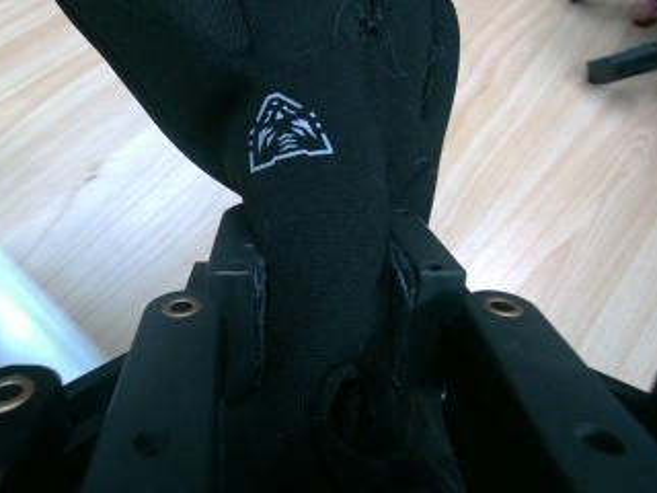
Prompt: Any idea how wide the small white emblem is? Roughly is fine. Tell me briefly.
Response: 14 millimetres, roughly.

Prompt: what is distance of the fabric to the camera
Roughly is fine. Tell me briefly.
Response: 89 millimetres or so.

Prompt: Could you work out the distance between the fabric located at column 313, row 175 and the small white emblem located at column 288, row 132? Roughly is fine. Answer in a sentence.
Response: That's roughly 11 millimetres.

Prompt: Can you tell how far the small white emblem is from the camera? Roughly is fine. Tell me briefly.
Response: 92 millimetres or so.

